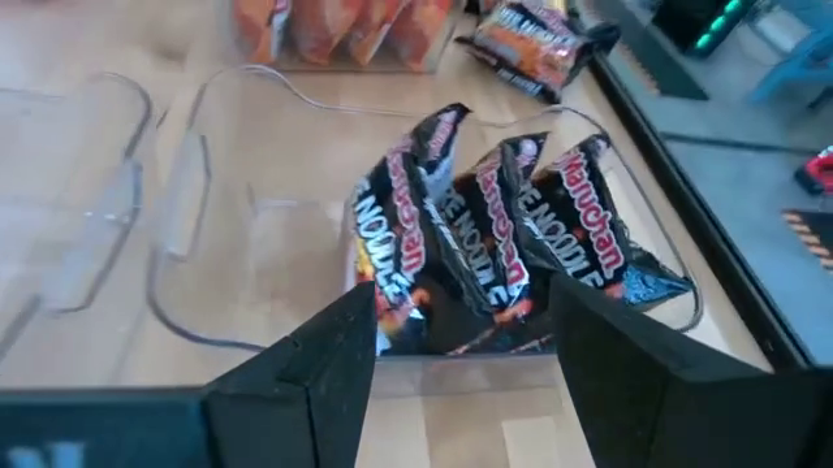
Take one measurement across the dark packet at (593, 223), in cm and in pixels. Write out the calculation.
Actual size ≈ 10.2 cm
Edge pixels: (558, 162), (643, 309)
Size in pixels = √((643 − 558)² + (309 − 162)²) = 170 px
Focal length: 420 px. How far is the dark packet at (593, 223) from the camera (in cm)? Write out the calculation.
Distance from the camera = focal length × actual size / size in pixels = 420 × 10.2 / 170 = 25.2 cm
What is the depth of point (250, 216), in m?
0.303
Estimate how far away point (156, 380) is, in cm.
22.4
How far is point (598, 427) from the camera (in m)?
0.081
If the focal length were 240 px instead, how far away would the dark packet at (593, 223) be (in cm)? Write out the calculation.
Distance from the camera = focal length × actual size / size in pixels = 240 × 10.2 / 170 = 14.4 cm
